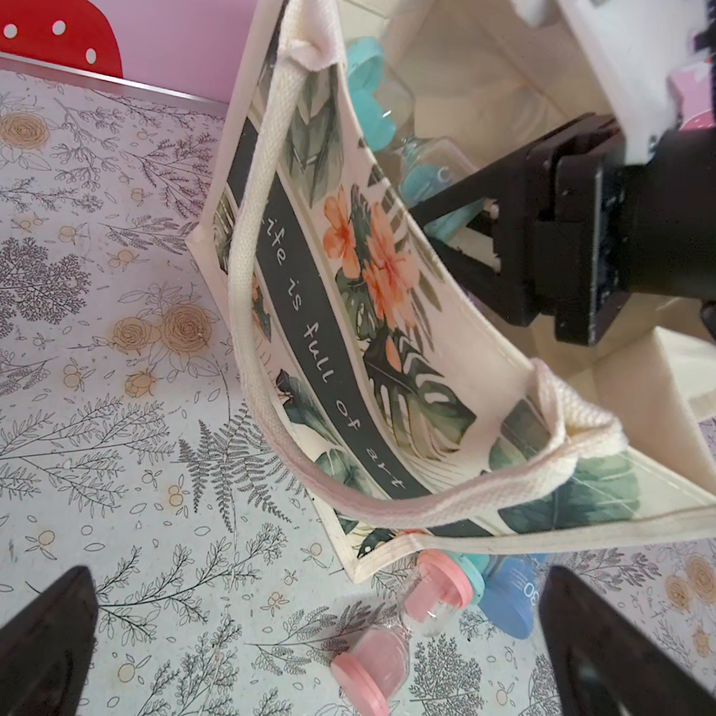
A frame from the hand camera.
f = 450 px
TCP lateral offset to the canvas bag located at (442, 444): 4.9 cm to the right
fingertips to the canvas bag along approach axis: 8.6 cm
